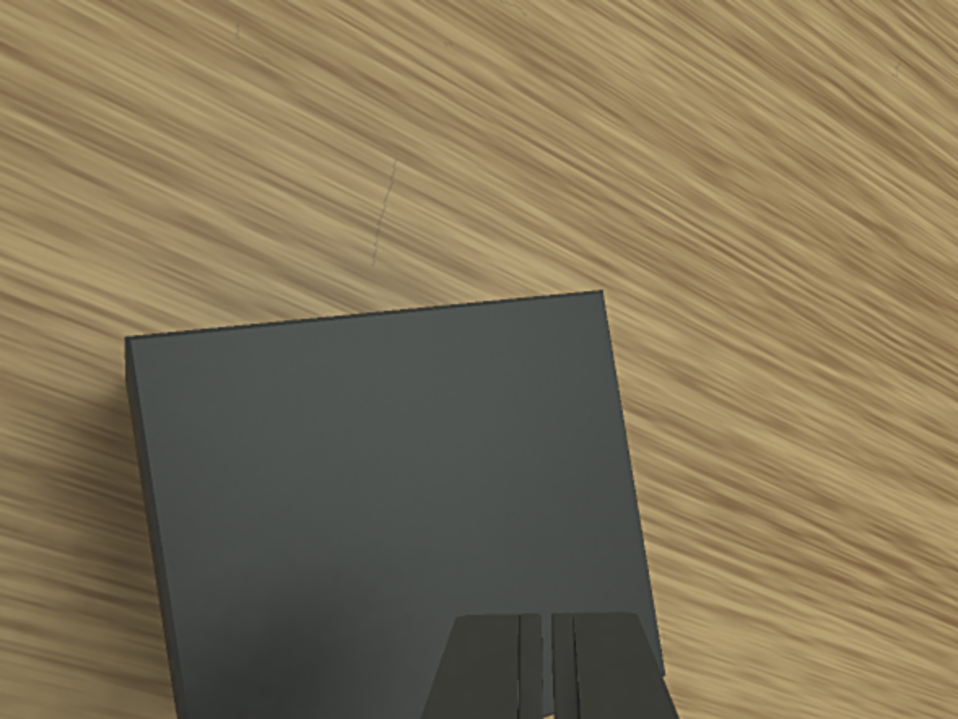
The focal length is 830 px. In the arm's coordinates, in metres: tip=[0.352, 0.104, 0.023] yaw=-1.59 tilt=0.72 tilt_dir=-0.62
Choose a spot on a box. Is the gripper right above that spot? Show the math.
Box: pixel (373, 514)
Going straight down, the gripper lands at: (403, 571)
Error right in the picture ≈ -0.005 m
Error up in the picture ≈ 0.010 m
Picture right, in the arm's axes = (cos(yaw), sin(yaw)) = (cos(-1.59), sin(-1.59)) = (-0.019, -1.000)
Picture up, in the arm's axes = (-sin(yaw), cos(yaw)) = (1.000, -0.019)
Move = error right * picture right + error up * picture up = -0.005 * (-0.019, -1.000) + 0.010 * (1.000, -0.019) = (0.010, 0.005) m
New position = tip + move = (0.352, 0.104) + (0.010, 0.005) = (0.362, 0.109) m
Distance to move = sqrt(0.010^2 + 0.005^2) = 0.011 m
Lined up (within 0.02 m)? 0.011 < 0.02, so yes
